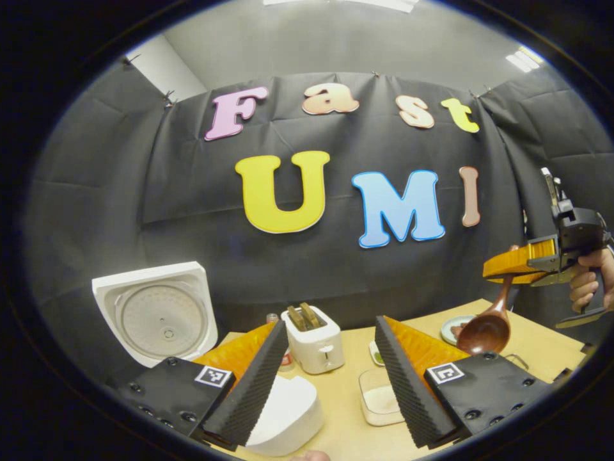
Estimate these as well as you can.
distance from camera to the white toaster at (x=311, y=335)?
48.3 cm
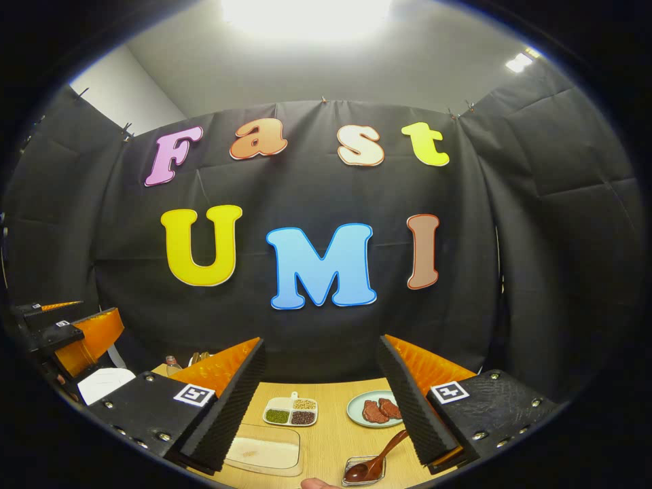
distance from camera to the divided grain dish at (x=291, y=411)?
46.8 cm
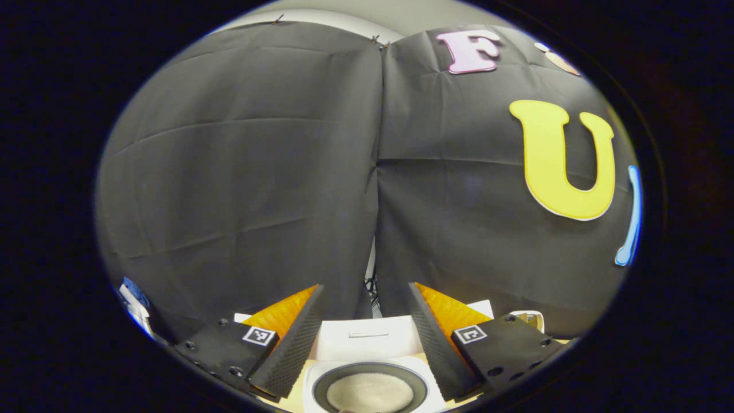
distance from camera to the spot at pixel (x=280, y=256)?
57.8 cm
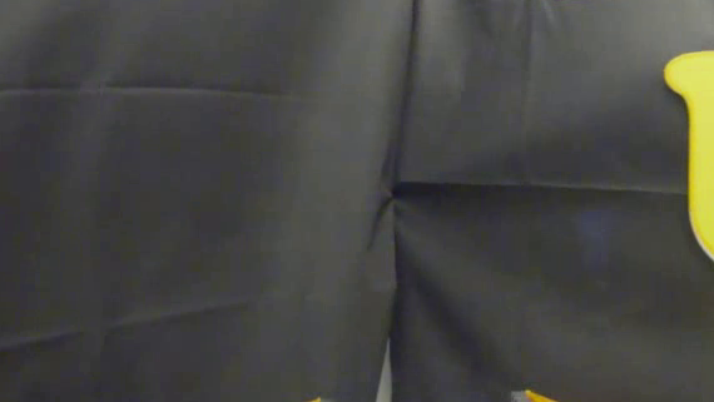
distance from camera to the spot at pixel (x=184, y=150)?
61.3 cm
